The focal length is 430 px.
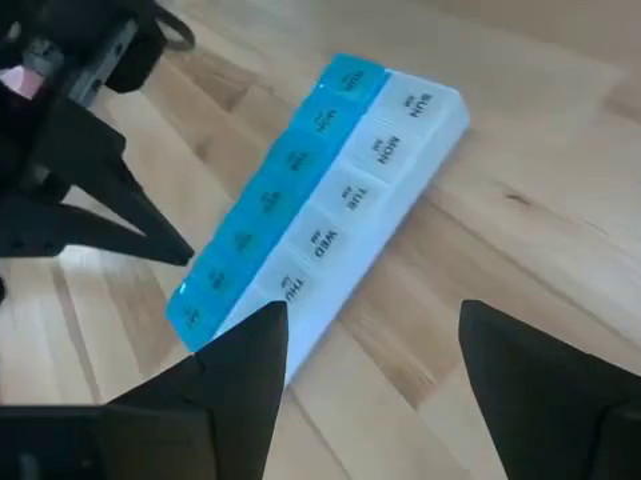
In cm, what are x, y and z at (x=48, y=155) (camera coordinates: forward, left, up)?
(19.0, 11.8, 3.7)

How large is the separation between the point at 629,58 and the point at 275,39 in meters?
0.262

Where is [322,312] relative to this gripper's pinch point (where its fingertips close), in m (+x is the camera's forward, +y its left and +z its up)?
(0.107, 0.013, -0.017)

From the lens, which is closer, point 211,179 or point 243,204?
point 243,204

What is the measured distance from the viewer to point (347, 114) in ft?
0.769

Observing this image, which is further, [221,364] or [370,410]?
[370,410]

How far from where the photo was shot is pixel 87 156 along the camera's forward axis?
197 millimetres

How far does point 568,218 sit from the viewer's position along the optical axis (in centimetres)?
18.5

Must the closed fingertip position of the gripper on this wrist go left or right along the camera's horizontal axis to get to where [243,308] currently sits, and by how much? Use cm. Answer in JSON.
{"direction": "left", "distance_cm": 5.4}

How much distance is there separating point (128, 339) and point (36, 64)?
0.704 ft

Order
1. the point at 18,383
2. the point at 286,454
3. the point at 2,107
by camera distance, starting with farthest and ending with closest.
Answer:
the point at 18,383 > the point at 286,454 > the point at 2,107

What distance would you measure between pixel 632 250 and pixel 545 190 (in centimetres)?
4.4

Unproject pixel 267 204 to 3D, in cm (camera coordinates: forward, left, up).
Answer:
(24.4, 2.9, 2.0)

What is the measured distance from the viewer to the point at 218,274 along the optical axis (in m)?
0.246

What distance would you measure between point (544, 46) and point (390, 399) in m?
0.196

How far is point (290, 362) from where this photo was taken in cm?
22.3

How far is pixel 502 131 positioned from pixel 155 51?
0.623 feet

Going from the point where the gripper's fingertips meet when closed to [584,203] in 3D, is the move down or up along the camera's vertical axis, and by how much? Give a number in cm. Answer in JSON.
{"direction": "up", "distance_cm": 3.5}

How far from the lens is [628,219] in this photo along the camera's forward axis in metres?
0.171

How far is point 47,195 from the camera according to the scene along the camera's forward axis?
0.200m

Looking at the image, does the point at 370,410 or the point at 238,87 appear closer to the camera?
the point at 370,410

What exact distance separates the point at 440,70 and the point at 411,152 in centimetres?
8.0

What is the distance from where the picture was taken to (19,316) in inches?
18.25

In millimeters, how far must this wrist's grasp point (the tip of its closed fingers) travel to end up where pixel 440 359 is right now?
104

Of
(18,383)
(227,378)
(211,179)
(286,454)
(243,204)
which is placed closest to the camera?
(227,378)

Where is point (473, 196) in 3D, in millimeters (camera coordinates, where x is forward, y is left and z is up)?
(214, -77, 22)

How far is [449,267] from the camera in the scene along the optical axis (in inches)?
8.23
